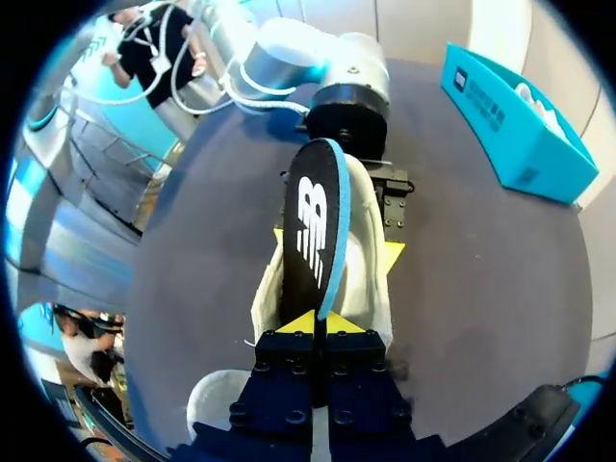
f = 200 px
dist the spot at pixel (414, 168) to the spot at pixel (197, 379) (inches) ... 16
dist the spot at pixel (190, 385) to the spot at pixel (424, 378) (inches) ... 11
dist the spot at pixel (377, 346) to the spot at pixel (179, 181) (inches) ... 17
depth reading for the spot at pixel (424, 378) (inches) ... 6
the spot at pixel (377, 346) vs the spot at pixel (414, 168) closest ... spot at pixel (377, 346)
depth at the spot at pixel (197, 379) (inches) ... 7
viewer distance to the spot at pixel (179, 181) (inches) ... 13
depth order the spot at pixel (190, 385) vs the spot at pixel (276, 379) - farther ... spot at pixel (190, 385)
